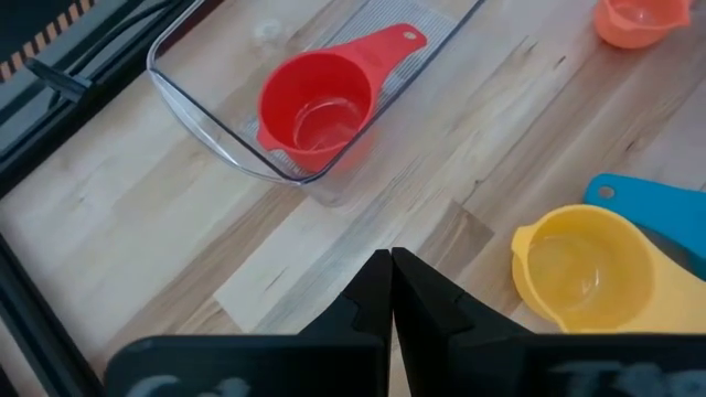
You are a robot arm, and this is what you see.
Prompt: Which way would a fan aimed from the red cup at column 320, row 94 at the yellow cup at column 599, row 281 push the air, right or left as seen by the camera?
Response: Right

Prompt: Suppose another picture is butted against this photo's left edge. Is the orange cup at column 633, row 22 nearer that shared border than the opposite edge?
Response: No

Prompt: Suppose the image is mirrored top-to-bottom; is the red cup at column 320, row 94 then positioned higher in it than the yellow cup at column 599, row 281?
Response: No

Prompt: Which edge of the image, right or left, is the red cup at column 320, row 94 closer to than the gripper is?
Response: Left

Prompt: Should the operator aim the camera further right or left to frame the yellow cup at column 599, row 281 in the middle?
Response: Right

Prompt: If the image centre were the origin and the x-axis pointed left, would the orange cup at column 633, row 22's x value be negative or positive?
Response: Negative

